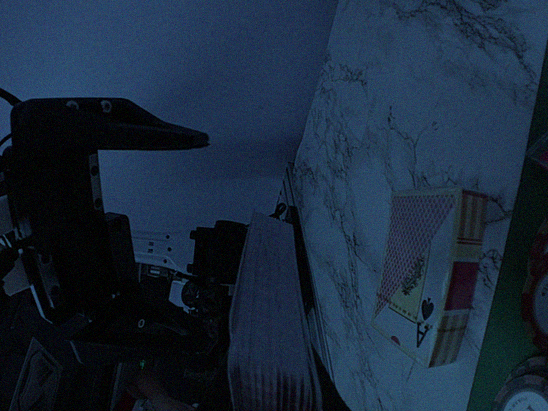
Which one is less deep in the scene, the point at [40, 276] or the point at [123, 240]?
point at [40, 276]

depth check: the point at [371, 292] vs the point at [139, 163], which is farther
point at [139, 163]

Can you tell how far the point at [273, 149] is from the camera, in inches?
22.7

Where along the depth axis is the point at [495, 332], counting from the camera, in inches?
3.8

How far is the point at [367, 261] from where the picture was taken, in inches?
9.3

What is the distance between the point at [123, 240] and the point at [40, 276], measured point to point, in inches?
2.2

